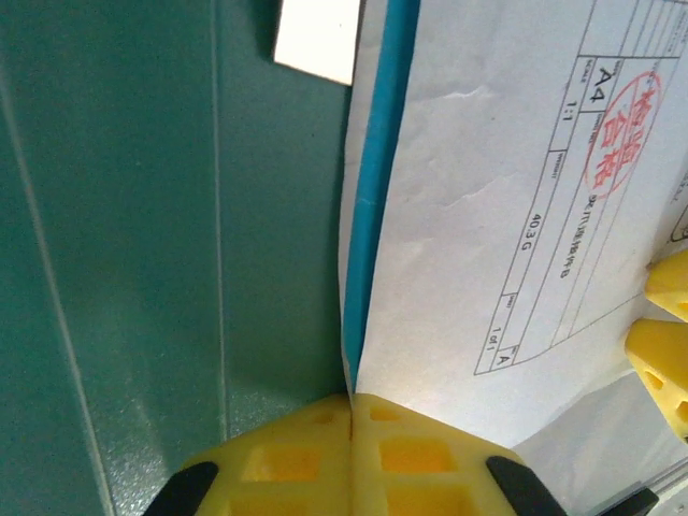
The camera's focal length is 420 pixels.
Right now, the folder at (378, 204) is 2 inches from the gripper tips.
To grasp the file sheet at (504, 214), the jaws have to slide right.
